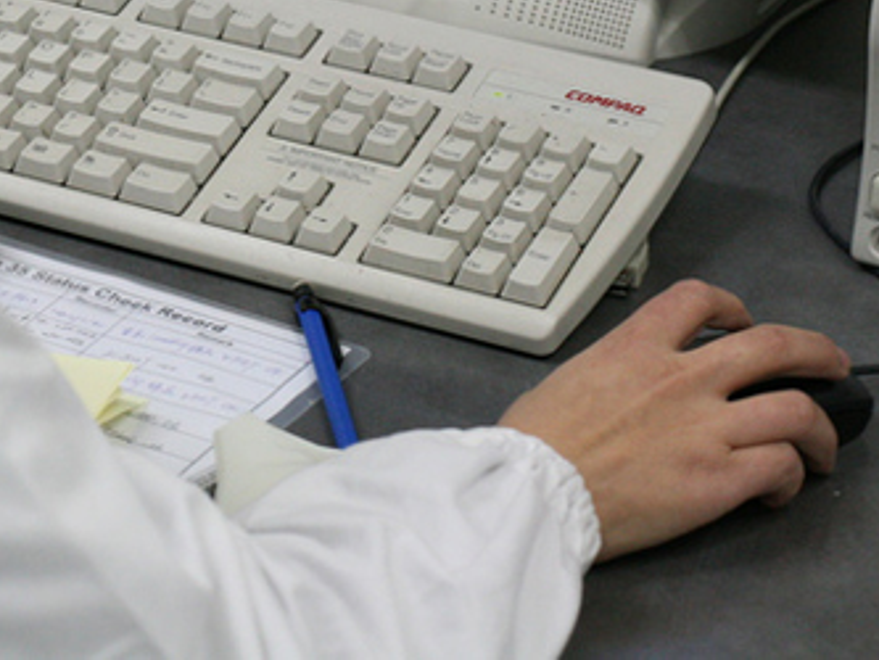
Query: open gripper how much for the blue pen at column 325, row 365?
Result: 1 centimetre
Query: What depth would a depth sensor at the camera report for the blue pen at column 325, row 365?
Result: 154 centimetres
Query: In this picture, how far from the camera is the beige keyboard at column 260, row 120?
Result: 167 centimetres
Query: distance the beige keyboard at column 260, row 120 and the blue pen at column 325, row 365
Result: 16 centimetres
